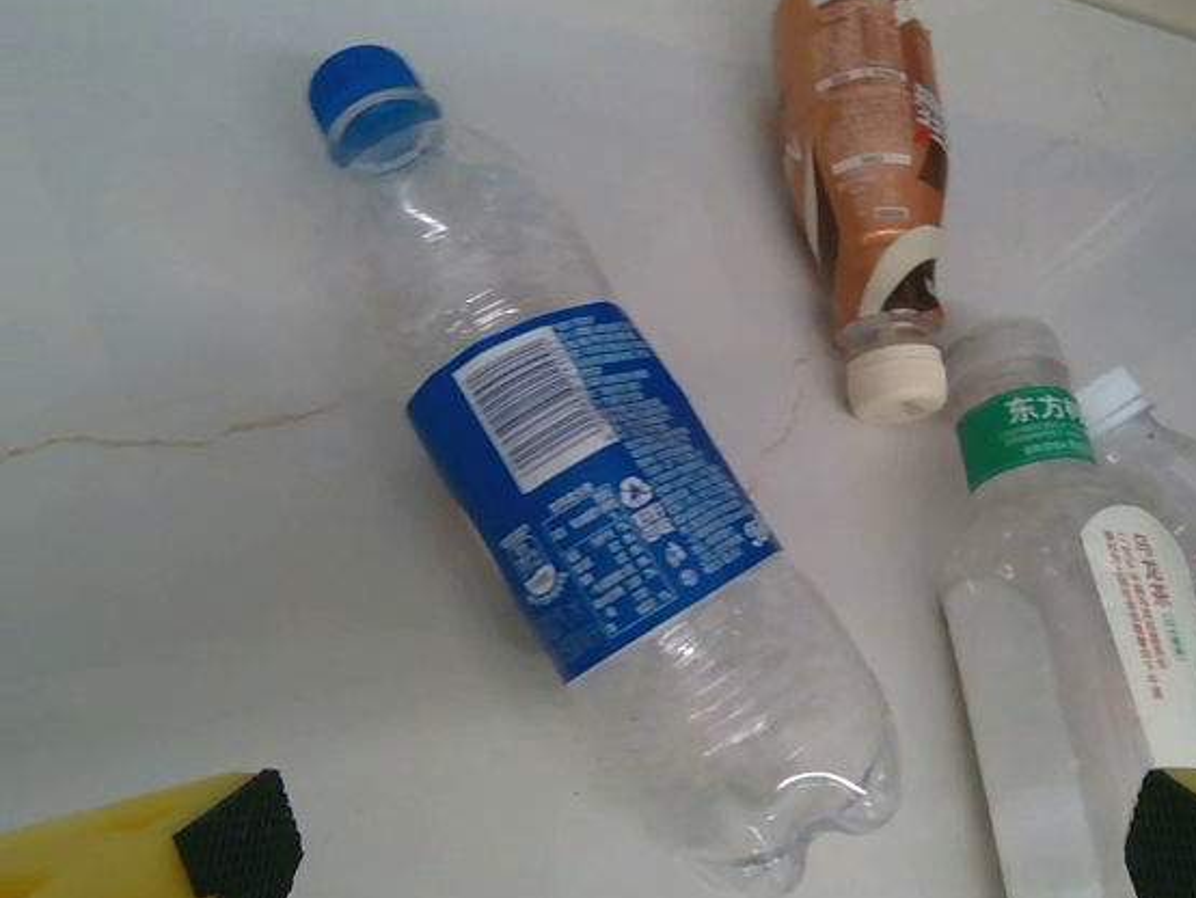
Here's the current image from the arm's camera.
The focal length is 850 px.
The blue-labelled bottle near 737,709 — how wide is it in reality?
I'd say 6.2 cm.
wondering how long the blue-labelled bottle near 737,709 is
22.3 cm, roughly.
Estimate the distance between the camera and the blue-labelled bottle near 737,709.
About 18.6 cm.
